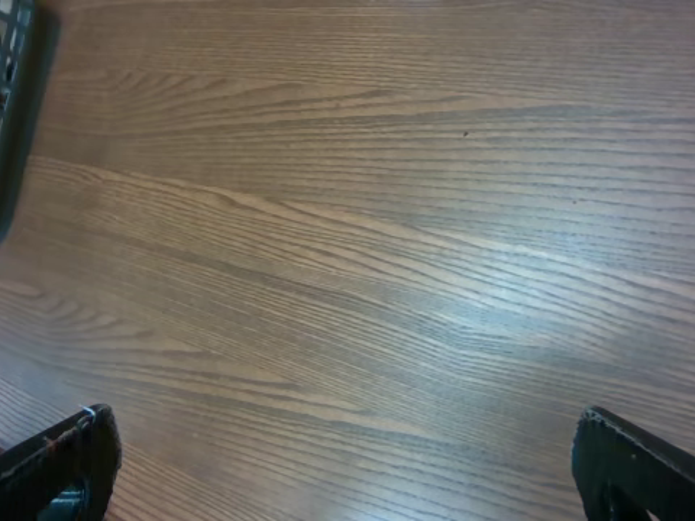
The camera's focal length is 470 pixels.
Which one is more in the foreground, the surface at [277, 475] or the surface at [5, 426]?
The surface at [277, 475].

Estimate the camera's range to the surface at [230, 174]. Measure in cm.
I'd estimate 48.7 cm.

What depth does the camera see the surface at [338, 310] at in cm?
The surface at [338, 310] sits about 42.4 cm away.

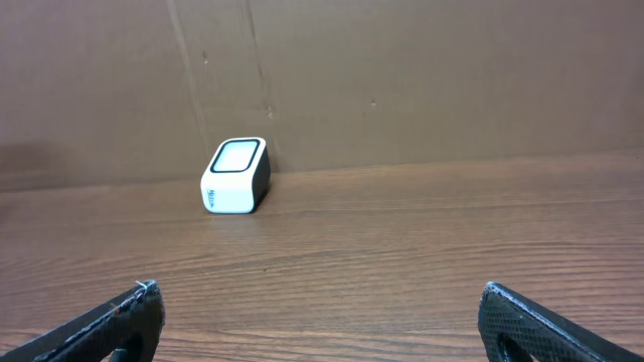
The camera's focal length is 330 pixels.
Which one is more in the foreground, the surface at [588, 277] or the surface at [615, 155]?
The surface at [588, 277].

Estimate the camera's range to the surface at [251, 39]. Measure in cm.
I'd estimate 56.9 cm.

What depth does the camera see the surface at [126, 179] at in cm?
The surface at [126, 179] sits about 72.7 cm away.

